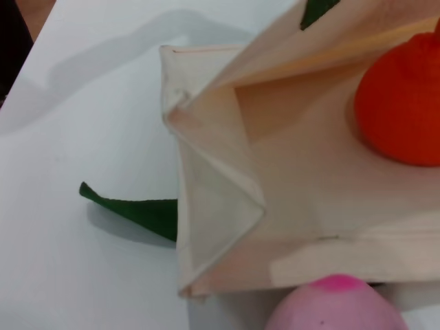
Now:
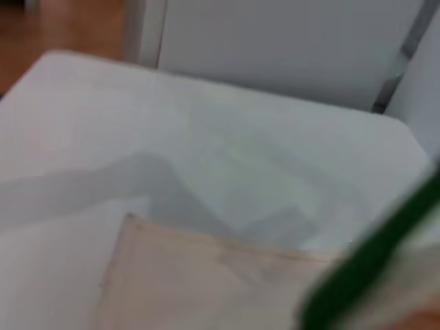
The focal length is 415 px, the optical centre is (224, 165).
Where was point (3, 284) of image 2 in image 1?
[113, 120]
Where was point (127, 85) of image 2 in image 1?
out of view
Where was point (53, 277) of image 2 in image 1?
[150, 107]
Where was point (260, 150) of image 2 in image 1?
out of view
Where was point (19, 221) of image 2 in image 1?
[107, 82]
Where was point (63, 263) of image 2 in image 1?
[153, 98]
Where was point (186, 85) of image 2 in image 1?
out of view
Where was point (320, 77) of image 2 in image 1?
out of view
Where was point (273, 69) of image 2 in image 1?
out of view
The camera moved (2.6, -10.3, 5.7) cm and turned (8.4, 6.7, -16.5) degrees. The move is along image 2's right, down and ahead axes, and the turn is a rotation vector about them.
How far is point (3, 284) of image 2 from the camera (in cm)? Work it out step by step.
In image 1: (113, 120)
Lens distortion: small
Corrected for the turn = (113, 120) rotated by (-8.4, -6.7, 16.5) degrees = (71, 142)
Parallax in y = 142 − 284 = -142 px
Pixels from centre = 142 − 165 = -23 px
Depth = (focal length × move down − pixels from centre × move ahead) / parallax = (415 × (-10.3) − (-23) × 5.7) / (-142) = (-4274.5 − (-131.1)) / (-142) = -4143.4 / (-142) = 29.2 cm
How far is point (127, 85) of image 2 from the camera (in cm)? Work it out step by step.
In image 1: out of view, so can't triangulate
Depth by eye ≈ 55.5 cm
